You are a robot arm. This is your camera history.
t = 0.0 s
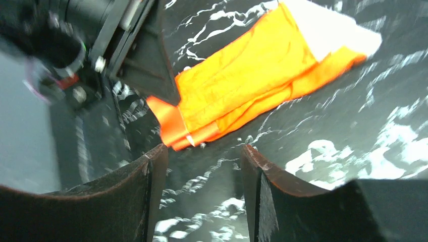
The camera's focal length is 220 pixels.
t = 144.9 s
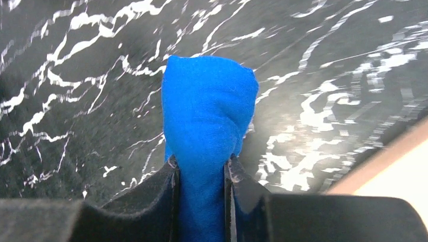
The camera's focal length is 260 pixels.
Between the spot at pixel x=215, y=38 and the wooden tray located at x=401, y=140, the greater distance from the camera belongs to the spot at pixel x=215, y=38.
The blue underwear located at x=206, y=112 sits 12 centimetres from the camera.
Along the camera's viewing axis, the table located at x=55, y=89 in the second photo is 27 centimetres out.
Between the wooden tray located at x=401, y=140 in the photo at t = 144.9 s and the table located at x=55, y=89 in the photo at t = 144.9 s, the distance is 33 centimetres.
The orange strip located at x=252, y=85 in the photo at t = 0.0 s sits 22 centimetres from the camera.
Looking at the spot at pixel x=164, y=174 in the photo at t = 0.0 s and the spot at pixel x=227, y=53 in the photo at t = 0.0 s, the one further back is the spot at pixel x=227, y=53 in the photo at t = 0.0 s.
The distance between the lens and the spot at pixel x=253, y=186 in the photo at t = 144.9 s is 9 centimetres.
